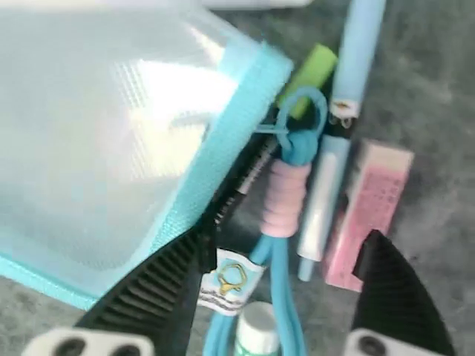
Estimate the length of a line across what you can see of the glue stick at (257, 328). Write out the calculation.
Actual span: about 1.8 cm
Endpoints: (237, 328), (275, 328)
Span in the image = 275 - 237 = 38 px
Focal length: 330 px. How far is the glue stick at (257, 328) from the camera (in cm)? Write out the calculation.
Depth = focal length * actual span / span in the image = 330 * 1.8 / 38 = 15.6 cm
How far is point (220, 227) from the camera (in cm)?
14.4
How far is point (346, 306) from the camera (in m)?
0.16
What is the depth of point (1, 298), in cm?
16.6
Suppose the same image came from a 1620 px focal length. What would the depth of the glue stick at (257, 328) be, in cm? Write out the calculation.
Depth = focal length * actual span / span in the image = 1620 * 1.8 / 38 = 76.7 cm
